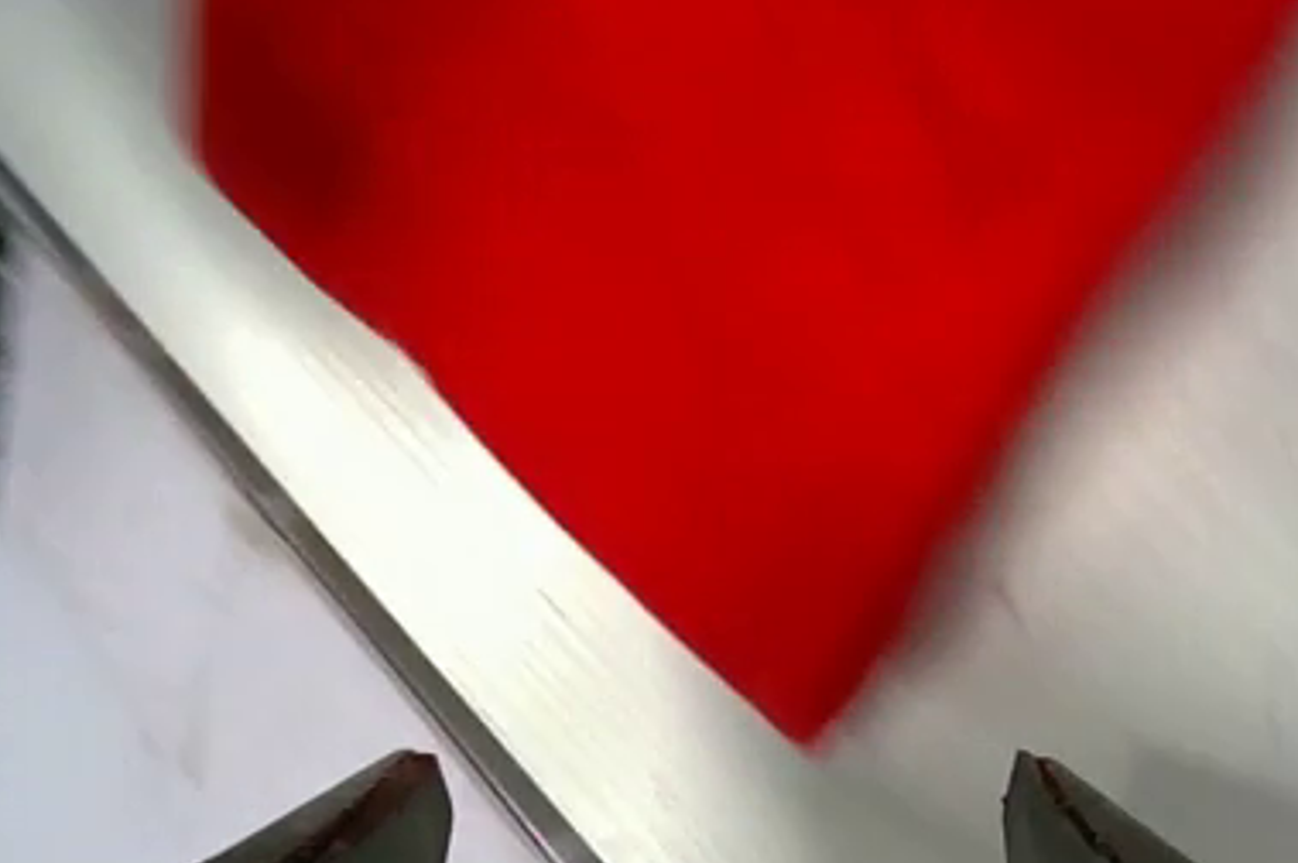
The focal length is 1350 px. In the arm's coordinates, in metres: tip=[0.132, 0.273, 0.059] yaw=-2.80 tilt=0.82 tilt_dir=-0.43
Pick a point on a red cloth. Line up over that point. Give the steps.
Red cloth: at (731, 124)
Going straight down, the gripper lands at: (951, 658)
Gap right in the picture ≈ -0.029 m
Gap up in the picture ≈ 0.069 m
Picture right, in the arm's axes = (cos(yaw), sin(yaw)) = (cos(-2.80), sin(-2.80)) = (-0.942, -0.335)
Picture up, in the arm's axes = (-sin(yaw), cos(yaw)) = (0.335, -0.942)
Move = gap right × picture right + gap up × picture up = -0.029 × (-0.942, -0.335) + 0.069 × (0.335, -0.942) = (0.050, -0.055) m
New position = tip + move = (0.132, 0.273) + (0.050, -0.055) = (0.182, 0.218) m
Length of the move = √(0.050² + (-0.055)²) = 0.074 m
Lined up before moving (within 0.02 m)? 0.074 ≥ 0.02, so no
